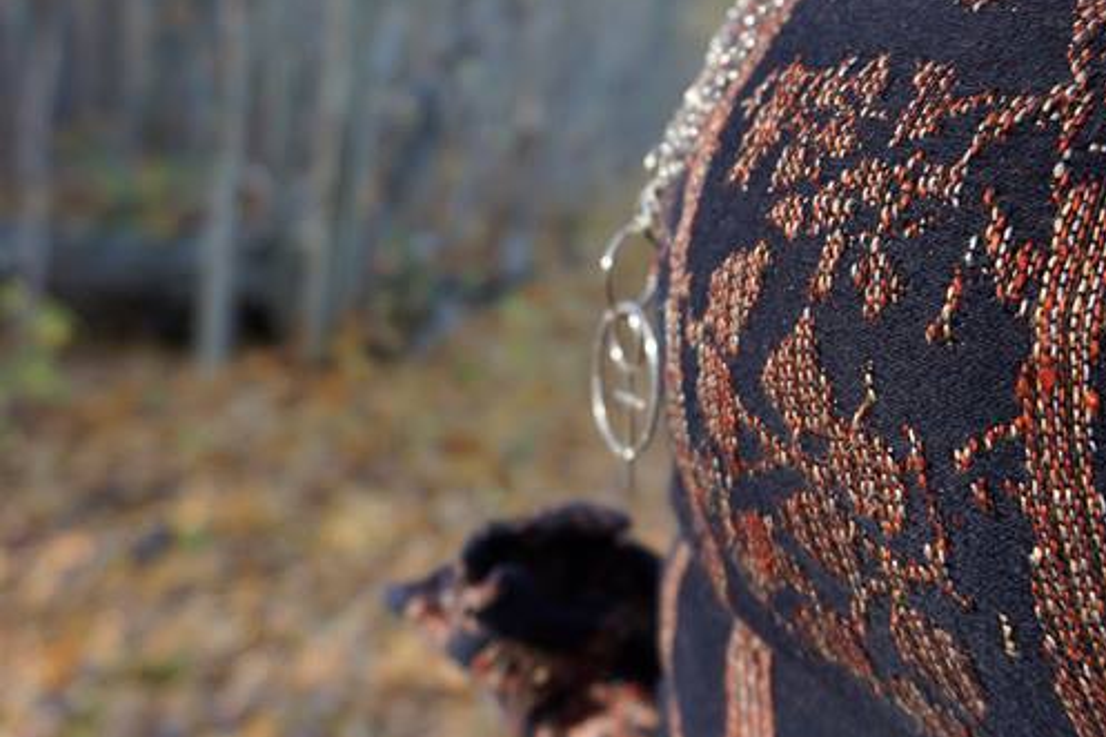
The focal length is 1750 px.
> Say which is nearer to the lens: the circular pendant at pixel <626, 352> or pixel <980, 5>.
Pixel <980, 5>.
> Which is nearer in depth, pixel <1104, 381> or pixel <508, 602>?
Pixel <1104, 381>.
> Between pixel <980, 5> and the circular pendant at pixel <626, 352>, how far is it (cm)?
13.8 cm.
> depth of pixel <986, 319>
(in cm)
24.4 cm.
